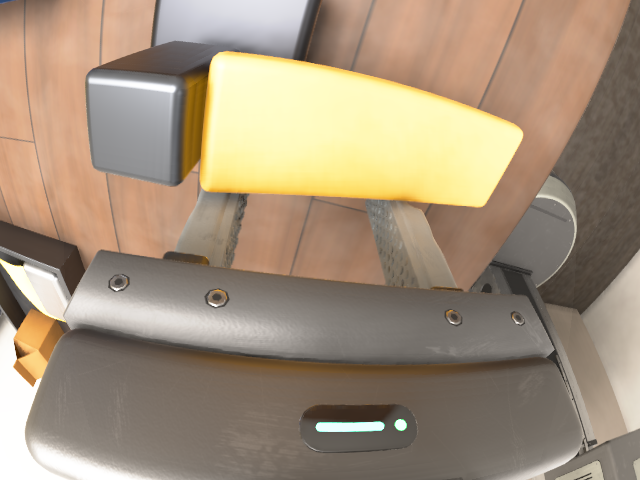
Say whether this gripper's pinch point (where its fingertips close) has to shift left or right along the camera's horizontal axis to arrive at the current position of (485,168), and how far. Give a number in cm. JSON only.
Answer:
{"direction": "right", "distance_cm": 7.5}

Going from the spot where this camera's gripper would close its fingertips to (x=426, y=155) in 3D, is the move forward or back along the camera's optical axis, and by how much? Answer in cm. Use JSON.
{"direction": "back", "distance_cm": 3.7}

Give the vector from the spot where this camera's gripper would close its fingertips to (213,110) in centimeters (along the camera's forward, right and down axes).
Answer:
(-6.9, -2.6, -0.6)

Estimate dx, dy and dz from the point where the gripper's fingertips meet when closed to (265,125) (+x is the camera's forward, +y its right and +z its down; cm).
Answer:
(-6.1, -1.2, -0.4)

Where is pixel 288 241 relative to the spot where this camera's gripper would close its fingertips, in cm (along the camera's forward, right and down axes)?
(9.5, -2.0, 3.0)

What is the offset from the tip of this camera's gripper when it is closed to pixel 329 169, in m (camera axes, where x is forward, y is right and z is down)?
(-0.044, 0.007, 0.006)

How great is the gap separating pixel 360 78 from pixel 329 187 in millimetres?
39

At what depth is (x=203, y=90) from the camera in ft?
0.269

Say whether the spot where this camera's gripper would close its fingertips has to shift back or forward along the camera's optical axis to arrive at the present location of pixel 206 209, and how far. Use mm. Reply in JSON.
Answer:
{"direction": "back", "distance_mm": 51}

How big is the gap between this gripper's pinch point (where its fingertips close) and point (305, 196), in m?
0.069

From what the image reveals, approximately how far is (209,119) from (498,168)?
4.74 inches

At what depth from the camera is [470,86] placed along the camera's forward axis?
0.163 meters

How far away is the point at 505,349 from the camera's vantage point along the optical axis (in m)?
0.062

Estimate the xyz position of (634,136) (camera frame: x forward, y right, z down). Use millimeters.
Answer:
(852, 1304, -429)

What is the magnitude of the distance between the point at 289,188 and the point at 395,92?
0.047 m

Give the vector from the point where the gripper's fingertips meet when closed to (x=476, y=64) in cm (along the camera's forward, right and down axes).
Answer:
(0.4, 9.3, -7.2)

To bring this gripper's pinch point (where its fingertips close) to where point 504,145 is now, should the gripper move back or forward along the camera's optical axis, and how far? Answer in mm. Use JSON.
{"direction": "back", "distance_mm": 29}

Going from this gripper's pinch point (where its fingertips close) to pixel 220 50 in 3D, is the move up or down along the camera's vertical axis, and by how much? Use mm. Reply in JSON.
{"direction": "up", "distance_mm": 40}

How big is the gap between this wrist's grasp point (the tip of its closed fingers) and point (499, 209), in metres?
0.152

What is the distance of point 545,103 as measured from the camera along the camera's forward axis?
0.161m
